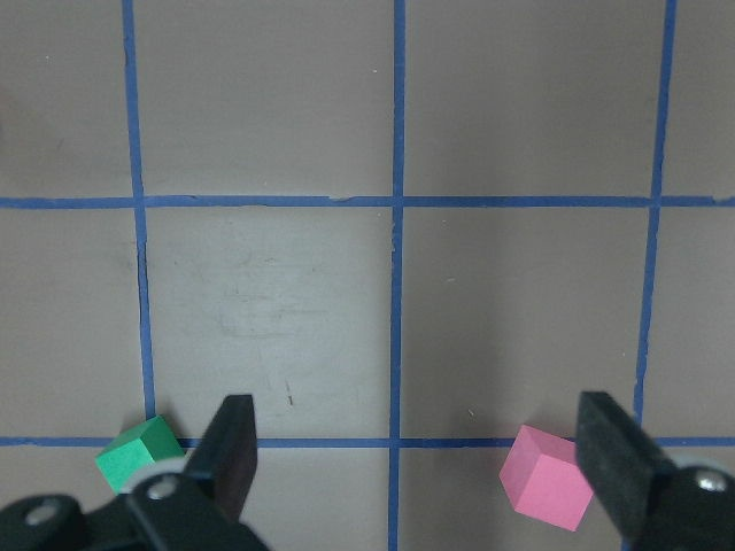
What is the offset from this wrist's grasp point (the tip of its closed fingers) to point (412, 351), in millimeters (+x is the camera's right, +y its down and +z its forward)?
(23, 36, 357)

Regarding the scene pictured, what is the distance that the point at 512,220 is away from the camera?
1.635 feet

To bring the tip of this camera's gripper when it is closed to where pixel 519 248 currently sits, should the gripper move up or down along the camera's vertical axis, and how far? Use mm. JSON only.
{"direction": "up", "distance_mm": 62}

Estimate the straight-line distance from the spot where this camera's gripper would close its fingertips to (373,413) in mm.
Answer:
379

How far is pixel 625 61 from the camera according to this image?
47.8cm

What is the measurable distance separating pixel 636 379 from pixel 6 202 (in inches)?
24.31

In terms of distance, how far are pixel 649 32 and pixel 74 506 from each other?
1.789ft

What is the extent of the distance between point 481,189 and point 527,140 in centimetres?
6.0

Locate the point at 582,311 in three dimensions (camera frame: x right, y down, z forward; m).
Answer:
(0.196, 0.036, 0.512)

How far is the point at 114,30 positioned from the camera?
1.543 feet

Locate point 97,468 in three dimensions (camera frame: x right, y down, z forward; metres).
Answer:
(-0.278, 0.194, 0.532)

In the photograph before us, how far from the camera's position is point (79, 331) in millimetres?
511

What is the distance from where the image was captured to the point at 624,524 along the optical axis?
4.53 inches

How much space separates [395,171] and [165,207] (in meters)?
0.214

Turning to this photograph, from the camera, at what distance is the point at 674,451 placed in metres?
0.533

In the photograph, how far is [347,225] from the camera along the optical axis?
0.498 metres

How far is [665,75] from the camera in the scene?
48.0 cm

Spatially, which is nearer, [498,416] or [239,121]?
[239,121]

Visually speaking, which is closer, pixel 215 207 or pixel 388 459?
pixel 215 207

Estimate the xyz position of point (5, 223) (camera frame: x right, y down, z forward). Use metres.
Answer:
(-0.344, -0.047, 0.495)

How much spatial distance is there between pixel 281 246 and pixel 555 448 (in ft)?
1.029

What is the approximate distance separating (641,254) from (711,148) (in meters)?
0.113

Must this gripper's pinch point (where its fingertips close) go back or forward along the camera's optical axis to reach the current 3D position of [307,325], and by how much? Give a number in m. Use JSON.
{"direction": "forward", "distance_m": 0.352}

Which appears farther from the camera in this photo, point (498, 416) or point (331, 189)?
point (498, 416)

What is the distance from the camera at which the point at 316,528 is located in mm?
543
